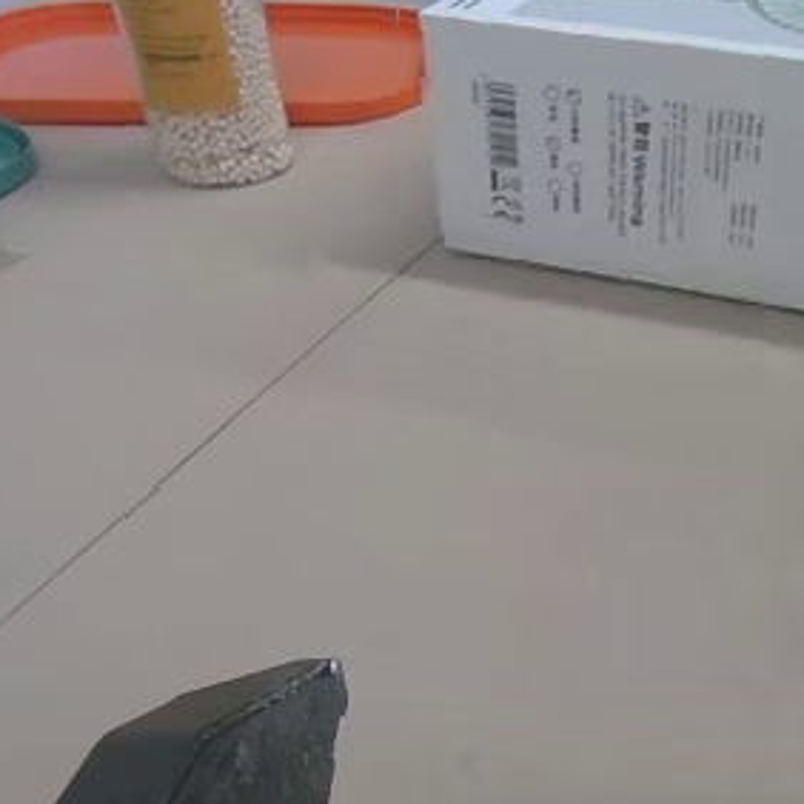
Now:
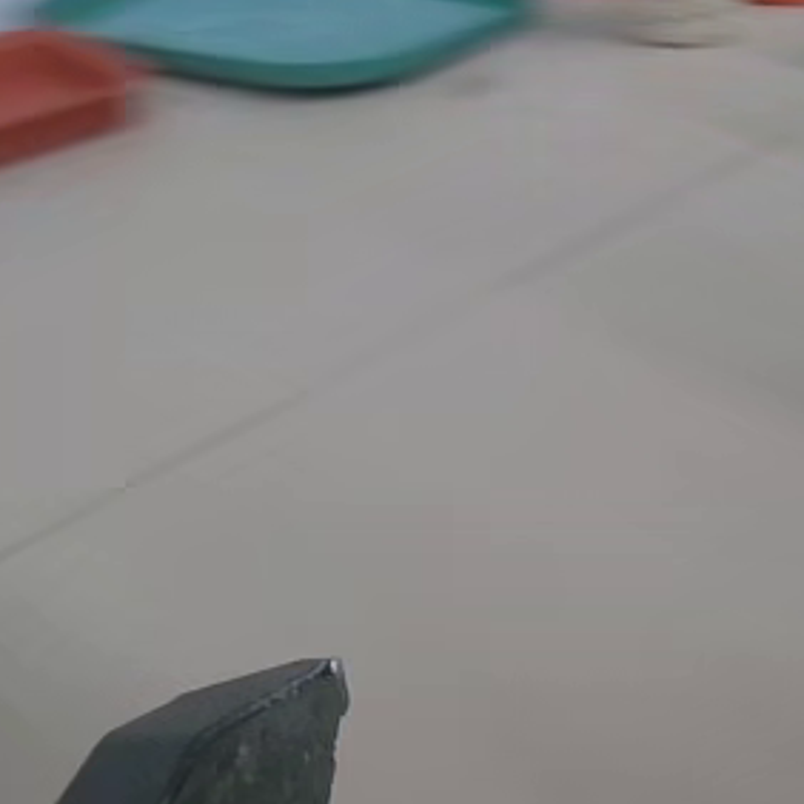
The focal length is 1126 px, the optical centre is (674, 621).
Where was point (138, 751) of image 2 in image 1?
on the gripper
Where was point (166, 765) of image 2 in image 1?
on the gripper
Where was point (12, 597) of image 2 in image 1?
out of view
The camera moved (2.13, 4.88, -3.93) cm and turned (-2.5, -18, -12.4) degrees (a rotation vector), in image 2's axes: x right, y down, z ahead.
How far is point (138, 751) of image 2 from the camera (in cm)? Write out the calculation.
In image 1: it moves with the camera, so can't triangulate
Depth by eye ≈ 7.2 cm
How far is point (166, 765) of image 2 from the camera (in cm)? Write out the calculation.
In image 1: it moves with the camera, so can't triangulate
Depth by eye ≈ 7.1 cm
